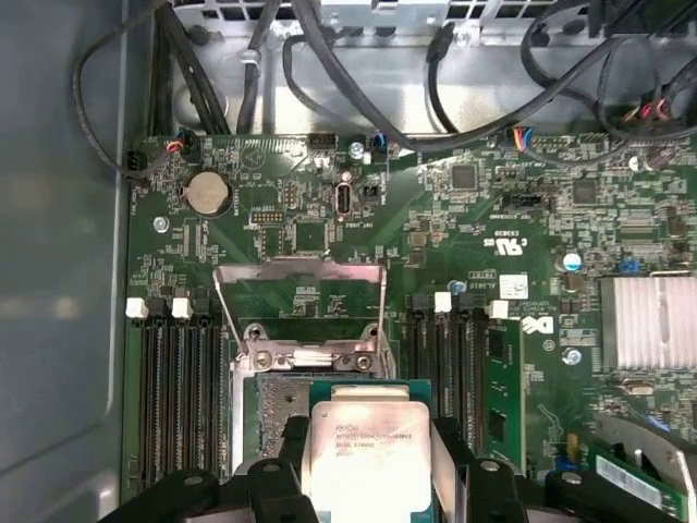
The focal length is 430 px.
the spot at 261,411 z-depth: 19.8 centimetres.
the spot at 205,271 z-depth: 20.6 centimetres.
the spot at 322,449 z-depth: 15.3 centimetres.
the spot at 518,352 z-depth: 16.9 centimetres.
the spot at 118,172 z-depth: 20.3 centimetres.
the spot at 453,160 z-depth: 20.9 centimetres.
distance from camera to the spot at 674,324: 19.2 centimetres.
